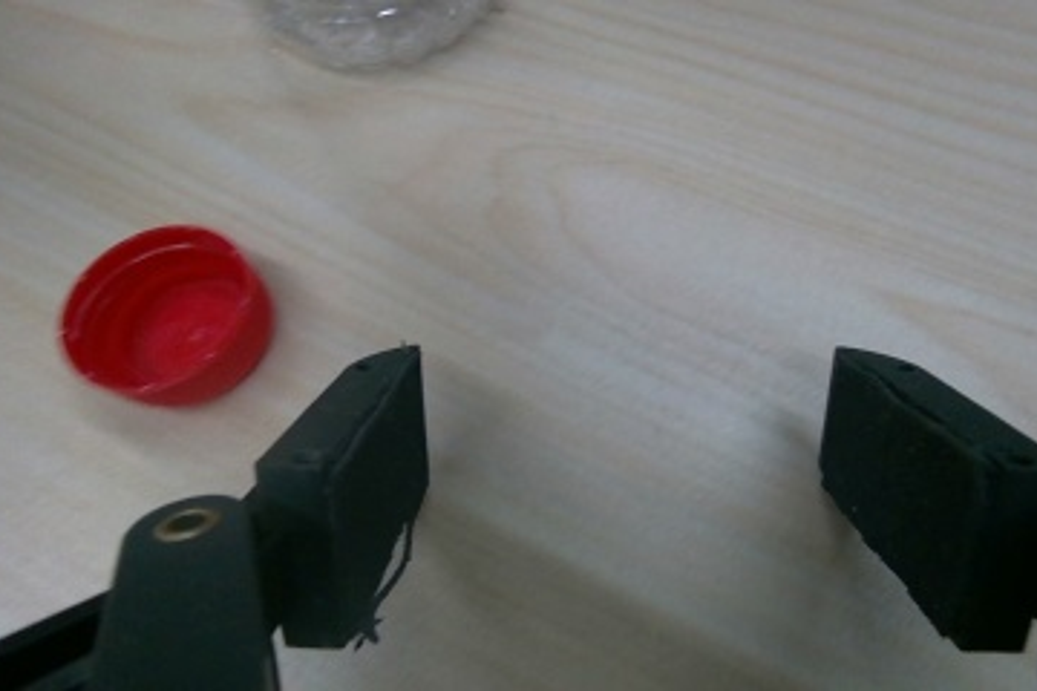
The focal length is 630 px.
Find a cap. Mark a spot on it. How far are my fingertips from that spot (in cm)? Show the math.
Where the fingertips would meet: pixel (618, 381), depth ≈ 11.2 cm
Cap: pixel (168, 312), depth ≈ 11.8 cm
Forward = object depth - fingertip depth = 11.8 - 11.2 = 0.6 cm
Right of the fingertips ≈ -8.5 cm
Down from the fingertips ≈ -1.3 cm
Distance = √(forward² + right² + down²) = √(0.6² + (-8.5)² + (-1.3)²) = 8.6 cm
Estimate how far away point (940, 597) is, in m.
0.067
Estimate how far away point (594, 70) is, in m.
0.144
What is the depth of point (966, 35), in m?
0.147
